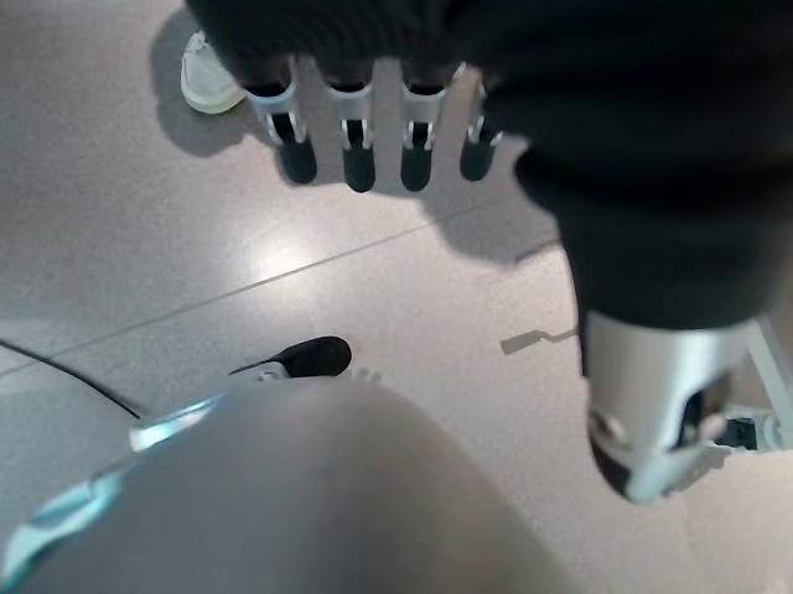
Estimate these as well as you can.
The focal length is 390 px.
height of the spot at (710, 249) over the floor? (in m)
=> 0.558 m
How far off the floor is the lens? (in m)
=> 0.622 m
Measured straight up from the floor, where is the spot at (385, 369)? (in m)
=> 0.000 m
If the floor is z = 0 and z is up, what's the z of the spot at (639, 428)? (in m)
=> 0.519 m
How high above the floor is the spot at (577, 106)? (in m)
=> 0.557 m
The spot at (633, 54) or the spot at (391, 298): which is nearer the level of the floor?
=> The spot at (391, 298)
